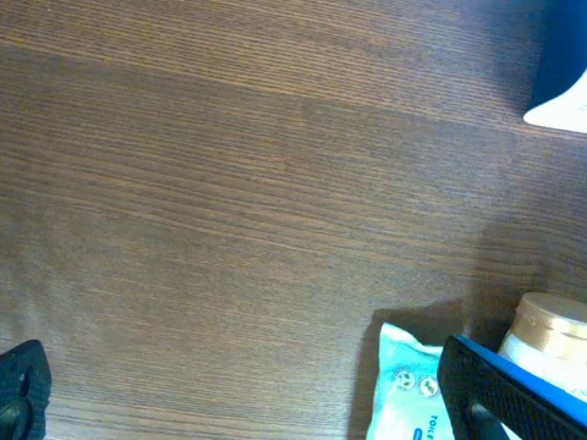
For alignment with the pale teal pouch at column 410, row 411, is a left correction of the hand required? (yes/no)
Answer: no
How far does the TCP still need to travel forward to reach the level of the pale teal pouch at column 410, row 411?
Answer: approx. 4.6 inches
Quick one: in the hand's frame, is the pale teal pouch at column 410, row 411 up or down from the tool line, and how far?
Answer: 6.5 inches down
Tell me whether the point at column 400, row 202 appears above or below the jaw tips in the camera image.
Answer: above
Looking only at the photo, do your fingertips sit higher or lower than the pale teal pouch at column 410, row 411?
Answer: higher
